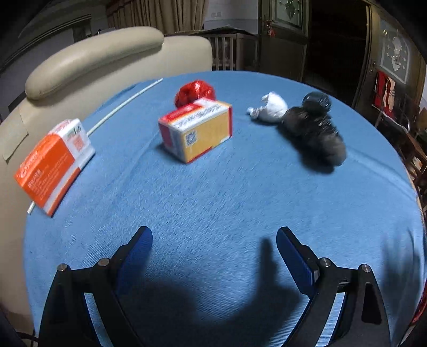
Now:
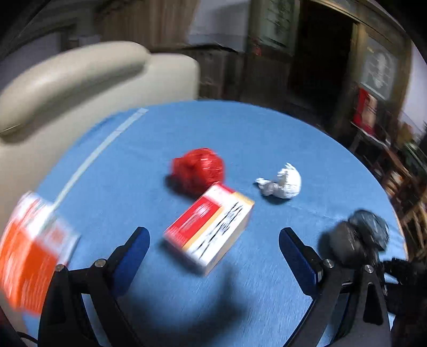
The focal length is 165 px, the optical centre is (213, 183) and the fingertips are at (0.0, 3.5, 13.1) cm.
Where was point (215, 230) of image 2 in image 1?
[195, 115]
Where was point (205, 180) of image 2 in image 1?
[196, 97]
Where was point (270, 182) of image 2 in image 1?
[257, 108]
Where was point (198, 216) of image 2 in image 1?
[185, 111]
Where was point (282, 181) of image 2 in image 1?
[265, 103]
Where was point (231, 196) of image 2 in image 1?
[214, 103]
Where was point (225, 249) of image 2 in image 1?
[207, 140]
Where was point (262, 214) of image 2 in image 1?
[249, 130]
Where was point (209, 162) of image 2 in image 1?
[200, 85]
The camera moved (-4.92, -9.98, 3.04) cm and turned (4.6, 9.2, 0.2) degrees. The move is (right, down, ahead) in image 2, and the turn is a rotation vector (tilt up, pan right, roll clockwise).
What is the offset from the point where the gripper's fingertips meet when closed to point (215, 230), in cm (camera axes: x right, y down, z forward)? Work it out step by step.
In image 1: (195, 115)
Lens distortion: small
Corrected for the turn = (195, 115) rotated by (-4.6, -9.2, -0.2) degrees = (168, 128)
Parallax in y = 128 - 230 = -102 px
Pixels from centre = 128 - 183 = -55 px
Depth = (focal length * move down - pixels from centre * move ahead) / parallax = (165 * (-9.98) - (-55) * 3.04) / (-102) = (-1646.7 - (-167.2)) / (-102) = -1479.5 / (-102) = 14.5 cm
Right of the camera ≈ 0.2 cm
Down from the camera ≈ 4.3 cm
From the fingertips = (right, down, depth) - fingertips = (0.2, 4.3, 14.5) - (0.0, 3.5, 13.1) = (0.2, 0.8, 1.4) cm
Is that point where the fingertips would close? maybe
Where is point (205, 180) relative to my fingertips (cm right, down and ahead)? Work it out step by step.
In image 1: (196, 97)
Lens distortion: too large to triangulate
Depth ≈ 18.4 cm
Right of the camera = (x - centre x) * depth / focal length = (205 - 213) * 18.4 / 165 = -0.9 cm
Down from the camera = (y - centre y) * depth / focal length = (180 - 183) * 18.4 / 165 = -0.3 cm
From the fingertips = (right, down, depth) - fingertips = (-0.9, -0.3, 18.4) - (0.0, 3.5, 13.1) = (-0.9, -3.8, 5.3) cm
Is that point where the fingertips would close? no
